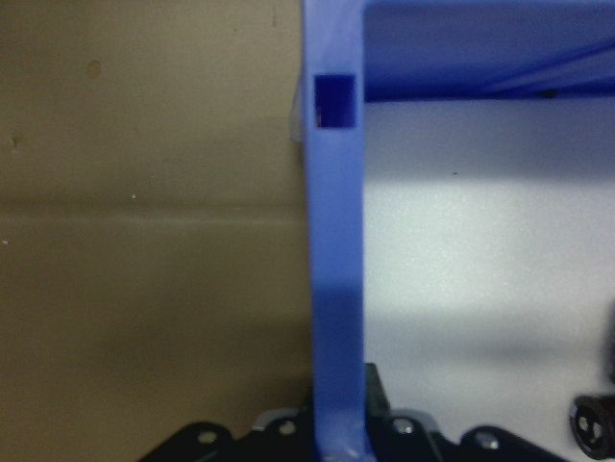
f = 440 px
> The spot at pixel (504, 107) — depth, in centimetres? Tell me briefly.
Seen from the camera, the spot at pixel (504, 107) lies at a depth of 22.5 centimetres.
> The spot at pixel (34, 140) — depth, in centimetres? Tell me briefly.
Seen from the camera, the spot at pixel (34, 140) lies at a depth of 23.9 centimetres.
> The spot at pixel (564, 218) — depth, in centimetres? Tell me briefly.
Seen from the camera, the spot at pixel (564, 218) lies at a depth of 23.3 centimetres.
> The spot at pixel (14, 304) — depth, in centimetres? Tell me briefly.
Seen from the camera, the spot at pixel (14, 304) lies at a depth of 25.4 centimetres.
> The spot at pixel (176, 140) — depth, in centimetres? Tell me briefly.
Seen from the camera, the spot at pixel (176, 140) lies at a depth of 24.1 centimetres.
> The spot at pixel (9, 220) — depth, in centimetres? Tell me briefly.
Seen from the camera, the spot at pixel (9, 220) lies at a depth of 24.6 centimetres.
